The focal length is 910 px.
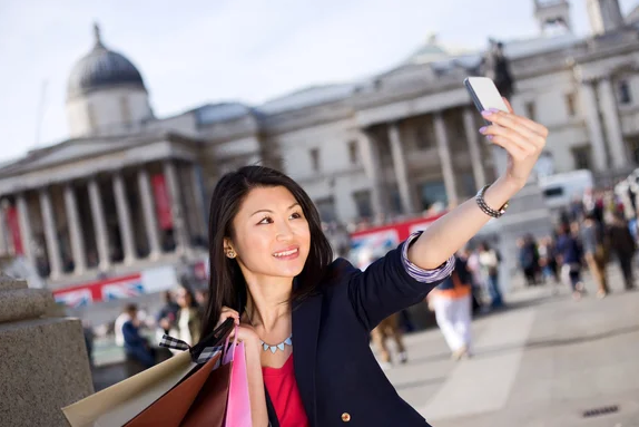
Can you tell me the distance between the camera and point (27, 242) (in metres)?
65.9

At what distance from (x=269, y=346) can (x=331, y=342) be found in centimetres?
25

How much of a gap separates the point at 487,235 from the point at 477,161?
24.7 meters

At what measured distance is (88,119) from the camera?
71.8 m

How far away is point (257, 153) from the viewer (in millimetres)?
67958

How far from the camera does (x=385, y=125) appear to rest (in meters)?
65.5

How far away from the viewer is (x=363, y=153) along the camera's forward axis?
6667cm

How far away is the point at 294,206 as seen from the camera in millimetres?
2834

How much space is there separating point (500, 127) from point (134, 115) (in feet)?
236

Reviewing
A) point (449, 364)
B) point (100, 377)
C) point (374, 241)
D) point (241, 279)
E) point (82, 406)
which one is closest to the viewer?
point (82, 406)

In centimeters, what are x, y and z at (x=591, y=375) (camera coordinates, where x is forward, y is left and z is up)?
(828, -249, -148)

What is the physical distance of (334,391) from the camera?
2.53 m

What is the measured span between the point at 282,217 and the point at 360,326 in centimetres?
43

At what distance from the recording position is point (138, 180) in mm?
65126

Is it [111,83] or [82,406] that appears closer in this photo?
[82,406]

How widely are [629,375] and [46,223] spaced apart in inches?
2434

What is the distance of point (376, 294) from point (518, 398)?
5.55 metres

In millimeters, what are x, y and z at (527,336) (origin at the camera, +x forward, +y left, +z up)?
(13205, -3032, -1788)

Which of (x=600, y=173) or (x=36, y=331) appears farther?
(x=600, y=173)

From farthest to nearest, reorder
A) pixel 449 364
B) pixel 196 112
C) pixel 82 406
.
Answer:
pixel 196 112 > pixel 449 364 > pixel 82 406

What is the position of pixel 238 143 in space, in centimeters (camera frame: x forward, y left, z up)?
(6784, 605, 525)

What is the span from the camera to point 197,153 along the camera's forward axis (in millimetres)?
67605

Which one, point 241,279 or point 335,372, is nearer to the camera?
point 335,372
